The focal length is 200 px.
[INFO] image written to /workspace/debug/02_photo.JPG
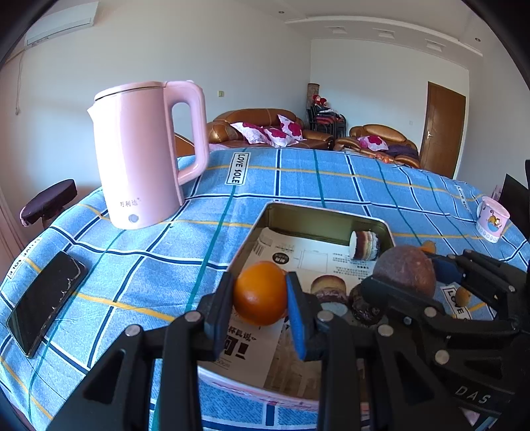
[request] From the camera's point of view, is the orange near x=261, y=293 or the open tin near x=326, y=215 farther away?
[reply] open tin
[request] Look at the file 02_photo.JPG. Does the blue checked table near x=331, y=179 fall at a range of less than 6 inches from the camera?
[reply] no
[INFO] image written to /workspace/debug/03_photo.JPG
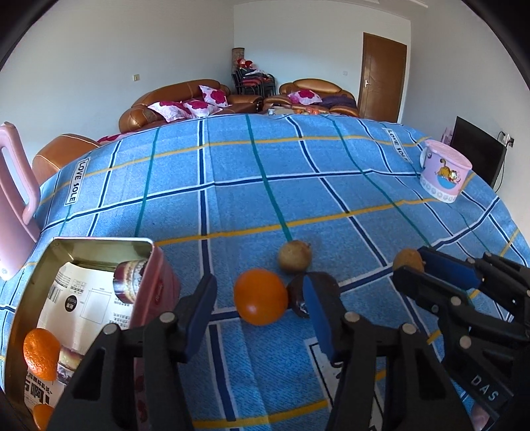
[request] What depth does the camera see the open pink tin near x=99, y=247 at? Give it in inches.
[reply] 5.2
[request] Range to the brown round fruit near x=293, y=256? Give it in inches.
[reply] 5.8
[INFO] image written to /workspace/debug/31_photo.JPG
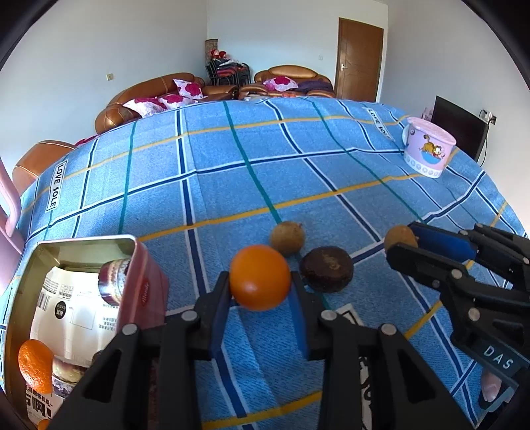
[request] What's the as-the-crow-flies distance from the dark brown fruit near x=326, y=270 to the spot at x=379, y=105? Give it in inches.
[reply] 19.1
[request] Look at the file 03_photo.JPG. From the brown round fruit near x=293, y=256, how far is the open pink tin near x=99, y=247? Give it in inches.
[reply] 6.4
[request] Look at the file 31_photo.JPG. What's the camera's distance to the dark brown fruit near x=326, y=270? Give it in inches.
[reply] 4.8
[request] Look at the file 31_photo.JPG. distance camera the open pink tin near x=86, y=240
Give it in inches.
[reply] 4.3
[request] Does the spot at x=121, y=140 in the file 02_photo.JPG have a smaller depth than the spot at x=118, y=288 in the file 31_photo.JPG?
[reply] no
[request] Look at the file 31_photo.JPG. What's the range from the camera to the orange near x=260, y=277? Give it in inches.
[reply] 4.0
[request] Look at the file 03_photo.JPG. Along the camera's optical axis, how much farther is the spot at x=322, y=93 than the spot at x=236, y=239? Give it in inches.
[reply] 103.0
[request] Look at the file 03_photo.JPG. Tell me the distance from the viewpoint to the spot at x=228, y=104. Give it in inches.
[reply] 103.0
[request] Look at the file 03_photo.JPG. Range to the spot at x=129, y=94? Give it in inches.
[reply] 65.6
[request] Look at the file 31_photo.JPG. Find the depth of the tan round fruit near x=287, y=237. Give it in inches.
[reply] 5.7
